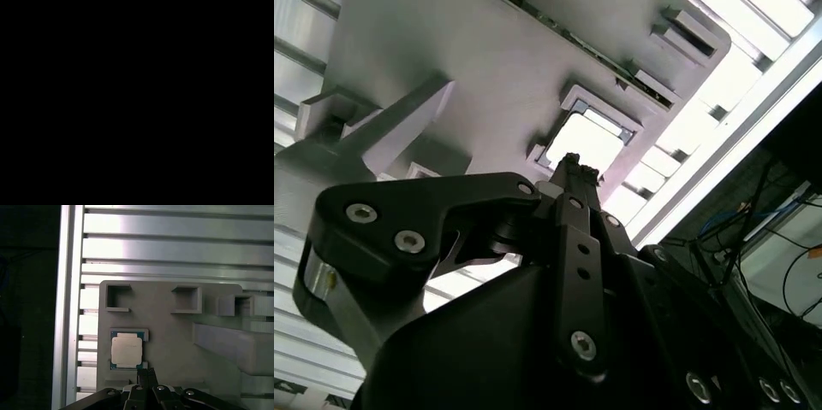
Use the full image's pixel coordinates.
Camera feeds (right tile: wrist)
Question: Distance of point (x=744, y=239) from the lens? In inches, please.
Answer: Roughly 41.8 inches from the viewpoint.

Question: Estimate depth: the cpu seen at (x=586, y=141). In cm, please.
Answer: It's roughly 23.1 centimetres from the lens.

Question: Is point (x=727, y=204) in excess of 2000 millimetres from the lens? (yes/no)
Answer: no

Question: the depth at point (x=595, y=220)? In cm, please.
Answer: Maybe 12.8 centimetres.

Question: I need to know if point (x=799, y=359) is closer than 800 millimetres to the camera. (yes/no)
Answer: no

